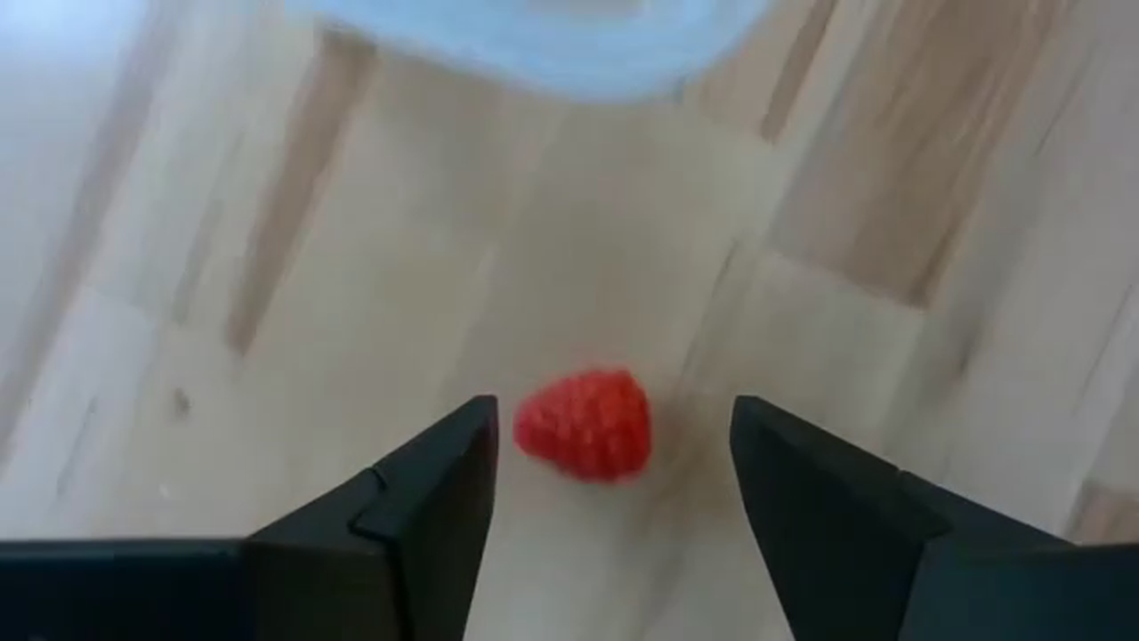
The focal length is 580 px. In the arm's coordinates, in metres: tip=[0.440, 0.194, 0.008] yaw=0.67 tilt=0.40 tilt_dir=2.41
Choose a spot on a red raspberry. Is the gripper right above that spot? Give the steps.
Red raspberry: pixel (582, 430)
Spot straight below the gripper: (626, 420)
Offset right in the image ≈ -0.009 m
Offset up in the image ≈ -0.002 m
Image right, in the arm's axes = (cos(yaw), sin(yaw)) = (cos(0.67), sin(0.67)) = (0.784, 0.621)
Image up, in the arm's axes = (-sin(yaw), cos(yaw)) = (-0.621, 0.784)
Move = offset right × image right + offset up × image up = -0.009 × (0.784, 0.621) + (-0.002) × (-0.621, 0.784) = (-0.006, -0.007) m
Target = tip + move = (0.440, 0.194) + (-0.006, -0.007) = (0.434, 0.187) m
Distance to move = √((-0.006)² + (-0.007)²) = 0.009 m
Lined up (within 0.02 m)? 0.009 < 0.02, so yes
